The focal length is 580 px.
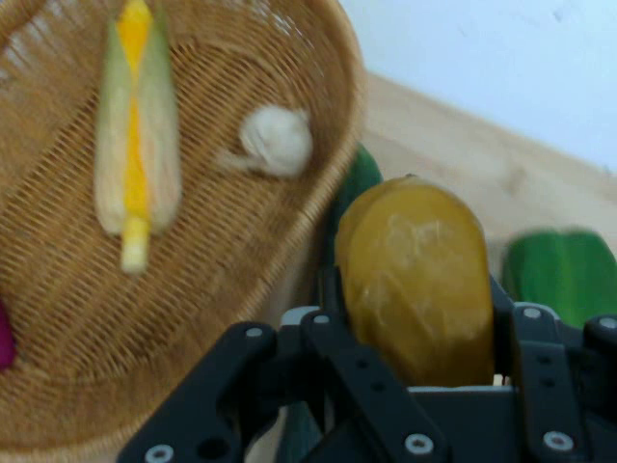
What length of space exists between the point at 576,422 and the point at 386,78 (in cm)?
37.5

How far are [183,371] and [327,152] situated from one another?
0.552ft

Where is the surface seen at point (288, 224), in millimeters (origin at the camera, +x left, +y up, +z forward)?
(14, 4, 399)

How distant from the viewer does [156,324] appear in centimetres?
39.2

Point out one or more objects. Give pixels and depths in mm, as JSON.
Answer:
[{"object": "brownish-yellow potato", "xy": [416, 279], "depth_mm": 156}]

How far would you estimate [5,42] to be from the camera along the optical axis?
0.402 meters

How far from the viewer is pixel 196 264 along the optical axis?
402 millimetres

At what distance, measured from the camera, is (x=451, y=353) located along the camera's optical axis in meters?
0.152

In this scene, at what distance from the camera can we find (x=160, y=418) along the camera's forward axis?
0.361ft

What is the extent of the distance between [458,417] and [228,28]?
0.394 meters

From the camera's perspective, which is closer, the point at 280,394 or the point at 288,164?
the point at 280,394

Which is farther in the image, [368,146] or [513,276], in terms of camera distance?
[368,146]

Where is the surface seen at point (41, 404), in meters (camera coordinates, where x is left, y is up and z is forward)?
(0.170, -0.111, 0.375)

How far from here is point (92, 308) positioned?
0.397 m

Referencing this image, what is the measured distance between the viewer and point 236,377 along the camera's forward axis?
0.124 m

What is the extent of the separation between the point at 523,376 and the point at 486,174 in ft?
1.054

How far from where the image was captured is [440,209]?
0.545 feet
